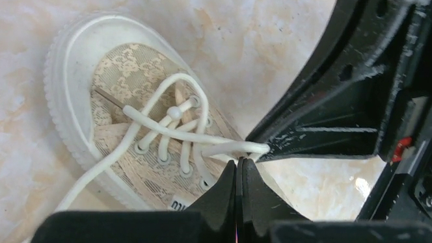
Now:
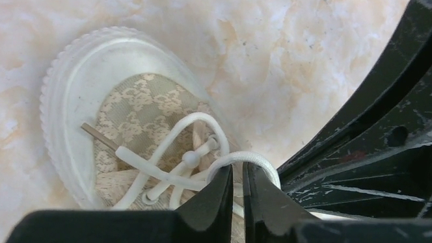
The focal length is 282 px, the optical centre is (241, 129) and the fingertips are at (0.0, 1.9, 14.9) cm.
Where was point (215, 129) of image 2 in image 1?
[196, 90]
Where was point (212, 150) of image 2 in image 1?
[193, 107]
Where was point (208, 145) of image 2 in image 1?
[190, 102]
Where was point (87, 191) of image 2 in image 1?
[87, 143]
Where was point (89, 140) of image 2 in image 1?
[87, 98]
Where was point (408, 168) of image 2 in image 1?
[363, 108]
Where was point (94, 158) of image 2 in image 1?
[92, 113]
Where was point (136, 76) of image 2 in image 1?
[123, 46]
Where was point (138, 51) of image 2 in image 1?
[123, 25]
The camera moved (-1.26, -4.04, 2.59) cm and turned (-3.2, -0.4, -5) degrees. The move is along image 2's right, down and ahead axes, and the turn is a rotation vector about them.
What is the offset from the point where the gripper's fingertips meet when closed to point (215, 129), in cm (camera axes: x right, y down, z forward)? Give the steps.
Match in image 1: (196, 90)
Lens distortion: small
Without the rotation = (196, 90) rotated by (3.2, 0.4, 5) degrees = (202, 70)
Parallax in y = 70 - 129 = -59 px
Pixels from centre = 70 - 129 = -59 px
Depth = (focal length * move down - pixels from centre * move ahead) / parallax = (282 * (-4.04) - (-59) * 2.59) / (-59) = (-1139.28 - (-152.81)) / (-59) = -986.47 / (-59) = 16.7 cm
Right of the camera = (x - centre x) * depth / focal length = (215 - 241) * 16.7 / 282 = -1.5 cm
Down from the camera = (y - centre y) * depth / focal length = (129 - 129) * 16.7 / 282 = 0.0 cm
From the fingertips = (right, down, depth) - fingertips = (-1.5, 0.0, 16.7) - (0.0, 1.9, 14.9) = (-1.5, -1.9, 1.8) cm
Would closing now pinch that exact spot? no
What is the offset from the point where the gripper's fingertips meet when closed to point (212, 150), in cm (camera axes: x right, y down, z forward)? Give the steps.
Match in image 1: (193, 107)
Lens distortion: small
Without the rotation = (193, 107) rotated by (3.2, 0.4, 5) degrees = (198, 87)
Parallax in y = 87 - 150 = -63 px
Pixels from centre = 87 - 129 = -42 px
Depth = (focal length * move down - pixels from centre * move ahead) / parallax = (282 * (-4.04) - (-42) * 2.59) / (-63) = (-1139.28 - (-108.78)) / (-63) = -1030.5 / (-63) = 16.4 cm
Right of the camera = (x - centre x) * depth / focal length = (212 - 241) * 16.4 / 282 = -1.7 cm
Down from the camera = (y - centre y) * depth / focal length = (150 - 129) * 16.4 / 282 = 1.2 cm
From the fingertips = (right, down, depth) - fingertips = (-1.7, 1.2, 16.4) - (0.0, 1.9, 14.9) = (-1.7, -0.7, 1.5) cm
Would closing now pinch that exact spot? maybe
